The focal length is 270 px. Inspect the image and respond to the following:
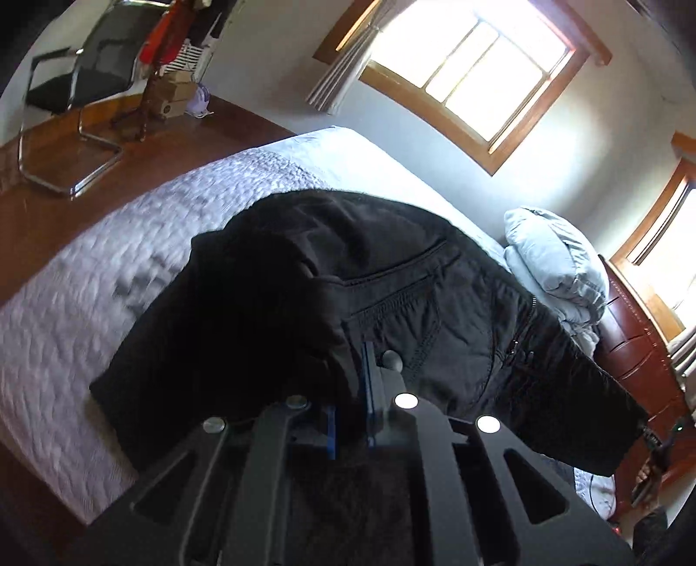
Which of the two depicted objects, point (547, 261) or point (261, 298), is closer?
point (261, 298)

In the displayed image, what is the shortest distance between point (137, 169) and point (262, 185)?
1.22 meters

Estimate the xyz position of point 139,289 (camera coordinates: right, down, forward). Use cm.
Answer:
(-21.4, 0.4, 20.7)

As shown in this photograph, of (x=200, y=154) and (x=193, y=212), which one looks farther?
(x=200, y=154)

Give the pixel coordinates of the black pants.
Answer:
(391,304)

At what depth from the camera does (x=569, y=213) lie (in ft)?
6.26

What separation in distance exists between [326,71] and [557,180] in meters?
2.22

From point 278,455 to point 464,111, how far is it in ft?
8.14

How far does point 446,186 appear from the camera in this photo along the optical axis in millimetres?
2045

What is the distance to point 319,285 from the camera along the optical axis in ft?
0.34

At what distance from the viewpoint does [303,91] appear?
68.77 inches

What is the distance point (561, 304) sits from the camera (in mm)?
1044

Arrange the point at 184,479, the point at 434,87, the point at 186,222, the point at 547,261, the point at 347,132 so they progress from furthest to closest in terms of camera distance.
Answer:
the point at 434,87 → the point at 347,132 → the point at 547,261 → the point at 186,222 → the point at 184,479

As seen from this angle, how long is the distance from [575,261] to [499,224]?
1.21 m

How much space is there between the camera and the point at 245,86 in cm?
174.4

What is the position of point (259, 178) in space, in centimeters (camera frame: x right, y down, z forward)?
(-18.7, -21.8, 49.1)

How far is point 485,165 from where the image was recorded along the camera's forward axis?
6.236ft

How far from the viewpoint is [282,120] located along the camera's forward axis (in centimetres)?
192.7
